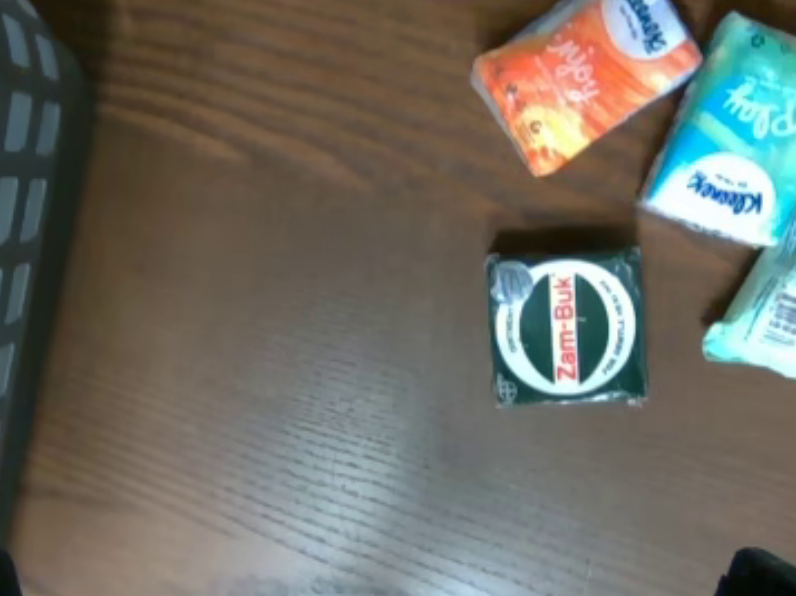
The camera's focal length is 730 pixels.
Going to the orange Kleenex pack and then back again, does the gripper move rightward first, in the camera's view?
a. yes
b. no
a.
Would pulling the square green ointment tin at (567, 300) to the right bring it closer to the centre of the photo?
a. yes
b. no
b.
